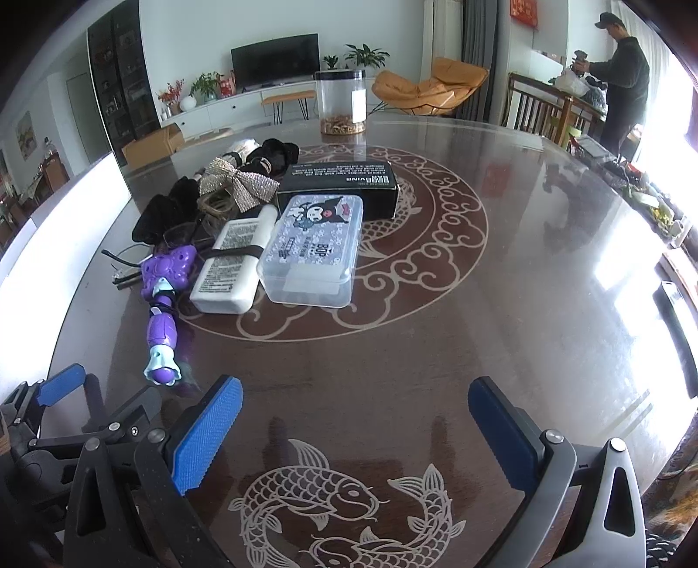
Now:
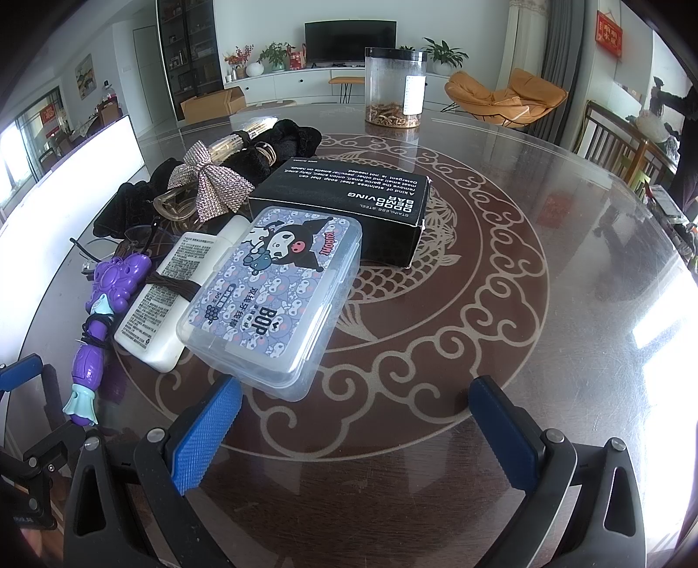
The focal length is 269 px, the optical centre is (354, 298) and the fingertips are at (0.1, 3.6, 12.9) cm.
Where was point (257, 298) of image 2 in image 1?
[312, 241]
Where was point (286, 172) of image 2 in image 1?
[294, 174]
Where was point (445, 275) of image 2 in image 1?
[416, 218]
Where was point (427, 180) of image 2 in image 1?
[389, 163]
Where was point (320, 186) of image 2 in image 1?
[325, 178]
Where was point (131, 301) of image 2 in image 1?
[193, 276]
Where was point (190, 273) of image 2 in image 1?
[248, 242]
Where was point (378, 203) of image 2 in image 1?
[368, 181]
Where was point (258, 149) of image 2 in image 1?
[259, 161]
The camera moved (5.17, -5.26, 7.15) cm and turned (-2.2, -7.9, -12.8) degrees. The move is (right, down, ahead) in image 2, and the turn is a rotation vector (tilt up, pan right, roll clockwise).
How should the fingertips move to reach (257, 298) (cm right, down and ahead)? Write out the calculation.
Match in image 1: (312, 241)
Lens distortion: small
Corrected for the turn = (312, 241) rotated by (2.2, 7.9, 12.8) degrees = (364, 227)
Shift in x = 364 - 257 = 107 px
Pixels from centre = 364 - 354 = 10 px
Depth = (focal length * move right - pixels from centre * move ahead) / shift = (269 * 5.17 - 10 * 7.15) / 107 = (1390.73 - 71.5) / 107 = 1319.23 / 107 = 12.3 cm
Right of the camera: about -4.6 cm
Down from the camera: about 0.0 cm
From the fingertips = (right, down, depth) - fingertips = (-4.6, 0.0, 12.3) - (0.1, 3.6, 12.9) = (-4.7, -3.6, -0.6) cm
Is that point where the fingertips would close? no
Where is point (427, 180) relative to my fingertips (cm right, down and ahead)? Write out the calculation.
Match in image 1: (389, 163)
Lens distortion: too large to triangulate
Depth by eye: about 16.1 cm
Right of the camera: about 4.8 cm
Down from the camera: about -7.8 cm
From the fingertips = (right, down, depth) - fingertips = (4.8, -7.8, 16.1) - (0.1, 3.6, 12.9) = (4.7, -11.4, 3.2) cm
Is that point where the fingertips would close? no
